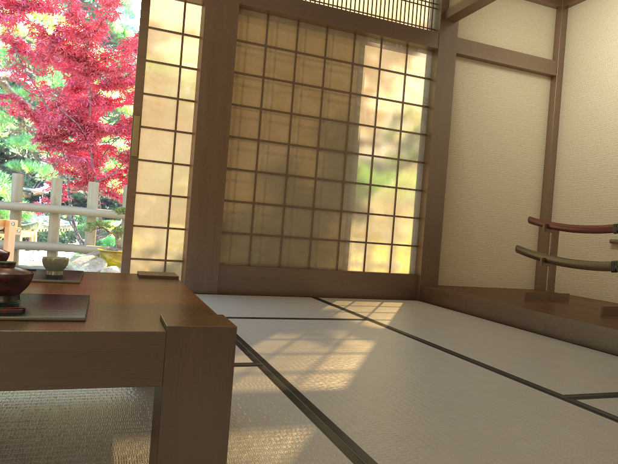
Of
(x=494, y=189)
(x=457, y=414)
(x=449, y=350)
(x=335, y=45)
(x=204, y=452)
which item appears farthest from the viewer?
(x=494, y=189)

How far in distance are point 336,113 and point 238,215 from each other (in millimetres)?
1197

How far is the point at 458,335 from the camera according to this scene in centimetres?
310

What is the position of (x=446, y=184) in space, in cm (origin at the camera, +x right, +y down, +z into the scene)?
(125, -43, 487)

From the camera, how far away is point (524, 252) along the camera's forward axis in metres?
4.40

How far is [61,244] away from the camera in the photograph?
241 inches

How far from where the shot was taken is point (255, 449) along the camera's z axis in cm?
131

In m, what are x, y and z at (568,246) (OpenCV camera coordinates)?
(2.43, 0.14, 5.02)

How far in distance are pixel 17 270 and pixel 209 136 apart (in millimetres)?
3058

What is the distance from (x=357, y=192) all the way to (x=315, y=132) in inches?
24.7

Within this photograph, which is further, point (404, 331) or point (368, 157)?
point (368, 157)

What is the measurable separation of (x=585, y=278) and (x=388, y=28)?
2.82 meters

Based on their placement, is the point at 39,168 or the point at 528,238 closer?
the point at 528,238

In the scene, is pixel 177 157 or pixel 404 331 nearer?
pixel 404 331

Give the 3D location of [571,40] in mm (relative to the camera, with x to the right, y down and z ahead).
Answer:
(2529, -1844, 5150)

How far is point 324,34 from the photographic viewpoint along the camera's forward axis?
4427 mm

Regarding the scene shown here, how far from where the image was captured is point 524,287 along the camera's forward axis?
523cm

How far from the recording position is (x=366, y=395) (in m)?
1.81

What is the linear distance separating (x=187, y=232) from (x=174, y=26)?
159 centimetres

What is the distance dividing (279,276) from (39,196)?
22.1 ft

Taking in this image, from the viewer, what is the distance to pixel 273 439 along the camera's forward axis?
4.51 ft

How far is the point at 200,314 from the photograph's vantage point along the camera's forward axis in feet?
3.66

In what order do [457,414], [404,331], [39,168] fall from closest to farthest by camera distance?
[457,414] < [404,331] < [39,168]
